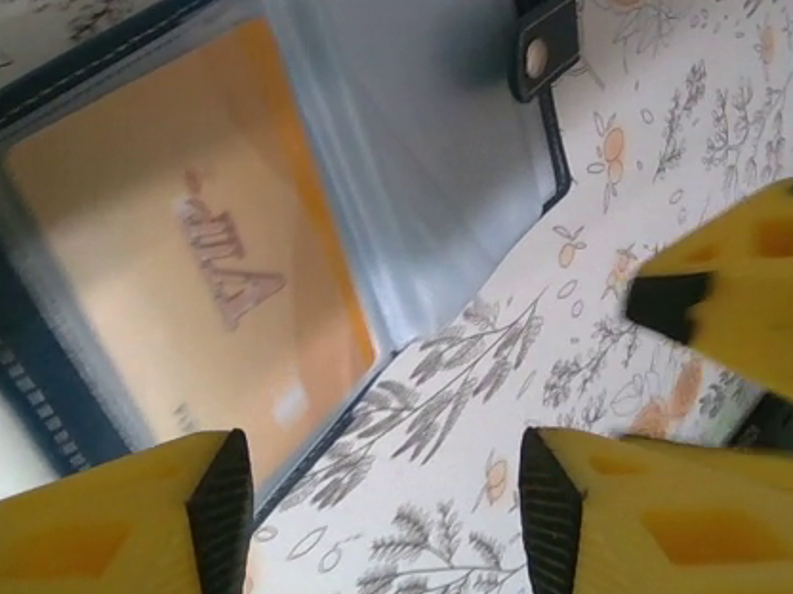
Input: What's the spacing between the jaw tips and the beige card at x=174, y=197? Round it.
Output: Around 6 centimeters.
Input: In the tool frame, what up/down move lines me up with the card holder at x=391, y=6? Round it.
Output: Up 4 centimeters.
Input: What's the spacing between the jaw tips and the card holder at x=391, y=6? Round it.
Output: Around 10 centimeters.
